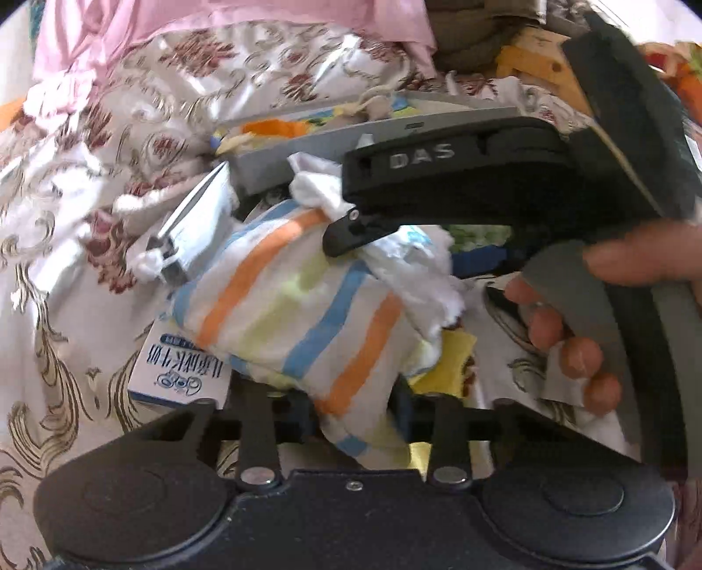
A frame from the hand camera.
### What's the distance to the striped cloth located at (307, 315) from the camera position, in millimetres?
About 147 mm from the camera.

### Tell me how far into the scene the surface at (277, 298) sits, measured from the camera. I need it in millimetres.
About 146 mm.

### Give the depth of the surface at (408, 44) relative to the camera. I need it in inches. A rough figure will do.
The camera is 23 in from the surface at (408, 44).

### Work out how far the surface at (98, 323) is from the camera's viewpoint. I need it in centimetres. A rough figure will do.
18 cm.

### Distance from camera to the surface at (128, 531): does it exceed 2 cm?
Yes.

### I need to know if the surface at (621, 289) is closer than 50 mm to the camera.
No.

